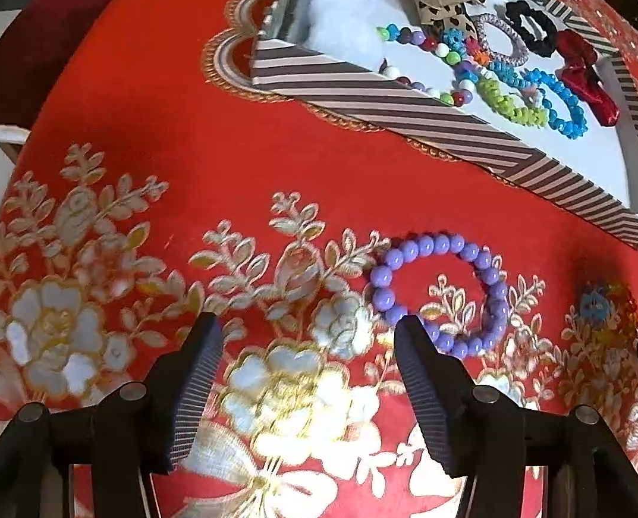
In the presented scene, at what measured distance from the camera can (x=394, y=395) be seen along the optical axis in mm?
152

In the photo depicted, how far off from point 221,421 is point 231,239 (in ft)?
0.247

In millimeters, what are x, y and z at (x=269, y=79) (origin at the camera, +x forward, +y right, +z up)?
(159, -23, 85)

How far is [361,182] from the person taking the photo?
6.73 inches

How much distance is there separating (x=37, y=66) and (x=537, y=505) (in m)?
0.856

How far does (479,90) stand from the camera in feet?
0.668

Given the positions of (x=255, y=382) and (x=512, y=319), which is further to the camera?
(x=512, y=319)

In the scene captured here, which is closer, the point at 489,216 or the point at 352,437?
the point at 352,437

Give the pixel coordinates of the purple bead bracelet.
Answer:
(439,292)

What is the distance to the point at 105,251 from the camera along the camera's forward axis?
13.6cm

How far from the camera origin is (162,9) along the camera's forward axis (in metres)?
0.169

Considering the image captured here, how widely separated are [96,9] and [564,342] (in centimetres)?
85.5

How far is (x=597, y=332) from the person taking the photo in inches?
7.53

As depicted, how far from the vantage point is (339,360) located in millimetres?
150

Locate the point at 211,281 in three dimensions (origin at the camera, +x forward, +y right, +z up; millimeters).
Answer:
(145, -43, -9)

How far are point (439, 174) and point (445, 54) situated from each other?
0.090 m

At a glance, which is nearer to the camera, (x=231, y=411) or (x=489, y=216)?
(x=231, y=411)

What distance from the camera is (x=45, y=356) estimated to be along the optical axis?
12.0 cm
